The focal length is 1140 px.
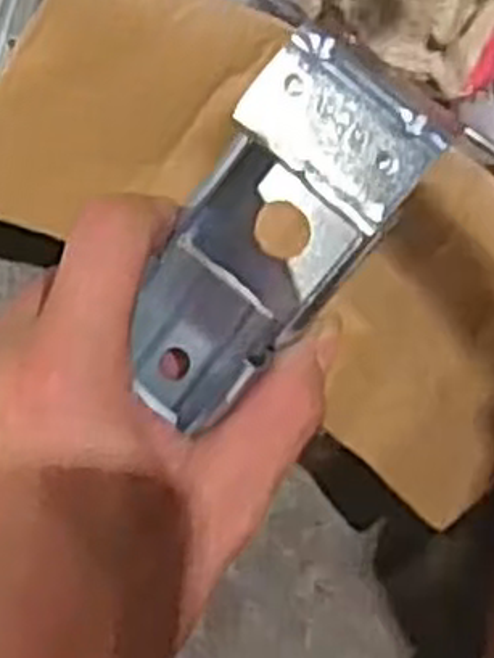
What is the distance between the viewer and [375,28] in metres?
0.421

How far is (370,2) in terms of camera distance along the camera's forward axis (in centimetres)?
41.9

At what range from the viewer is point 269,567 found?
568 millimetres

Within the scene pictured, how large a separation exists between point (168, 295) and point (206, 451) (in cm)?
6.0

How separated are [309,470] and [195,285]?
249 mm

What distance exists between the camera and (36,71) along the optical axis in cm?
41.6

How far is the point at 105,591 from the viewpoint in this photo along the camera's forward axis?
0.266 metres

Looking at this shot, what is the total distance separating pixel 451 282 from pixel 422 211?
0.030m

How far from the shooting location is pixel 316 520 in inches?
22.27

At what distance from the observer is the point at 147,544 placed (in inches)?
10.58

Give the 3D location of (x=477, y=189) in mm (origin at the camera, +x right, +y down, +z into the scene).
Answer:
(87, -53, 427)

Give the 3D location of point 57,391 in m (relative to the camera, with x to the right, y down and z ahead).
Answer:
(-0.043, 0.014, 0.264)

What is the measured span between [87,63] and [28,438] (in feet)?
0.646

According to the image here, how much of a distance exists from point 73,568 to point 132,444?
3.0 centimetres

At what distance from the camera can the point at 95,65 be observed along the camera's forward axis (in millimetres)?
419

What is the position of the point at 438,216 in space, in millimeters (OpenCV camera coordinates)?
(73, -43, 434)

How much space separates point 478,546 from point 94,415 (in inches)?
13.50

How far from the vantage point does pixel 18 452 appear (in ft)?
0.867
